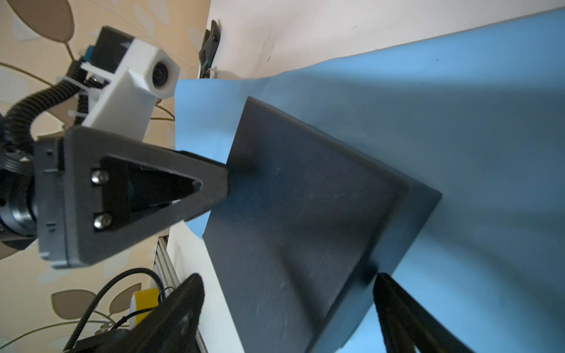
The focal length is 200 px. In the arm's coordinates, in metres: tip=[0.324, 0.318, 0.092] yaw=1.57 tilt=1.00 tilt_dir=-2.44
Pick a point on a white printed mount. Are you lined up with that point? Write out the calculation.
White printed mount: pixel (132, 103)
Where the gripper would land if lowered vertically: (298, 280)
Offset right in the image ~ -0.130 m
Offset up in the image ~ 0.120 m
Image right, in the arm's axes = (cos(yaw), sin(yaw)) = (cos(1.57), sin(1.57)) = (0.001, 1.000)
Image up, in the arm's axes = (-sin(yaw), cos(yaw)) = (-1.000, 0.001)
Move = offset right * image right + offset up * image up = -0.130 * (0.001, 1.000) + 0.120 * (-1.000, 0.001) = (-0.120, -0.130) m
Goal = tip + move = (0.324, 0.318) + (-0.120, -0.130) = (0.204, 0.188) m
Distance to move = sqrt((-0.120)**2 + (-0.130)**2) = 0.177 m
Lined up (within 0.02 m)? 0.177 >= 0.02, so no
